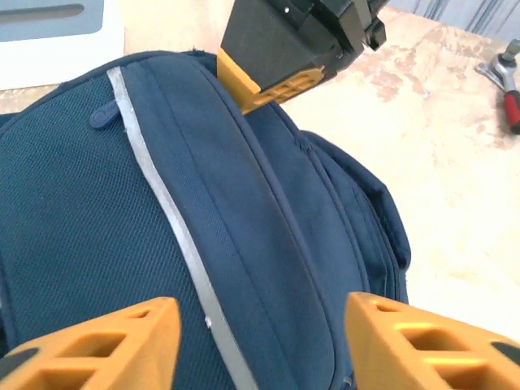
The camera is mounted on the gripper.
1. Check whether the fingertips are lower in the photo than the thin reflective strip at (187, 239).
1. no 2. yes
2. yes
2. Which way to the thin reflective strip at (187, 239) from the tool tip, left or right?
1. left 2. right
1. left
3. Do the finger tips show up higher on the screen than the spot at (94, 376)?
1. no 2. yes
2. yes
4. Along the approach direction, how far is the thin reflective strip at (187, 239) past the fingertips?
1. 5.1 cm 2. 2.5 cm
1. 5.1 cm
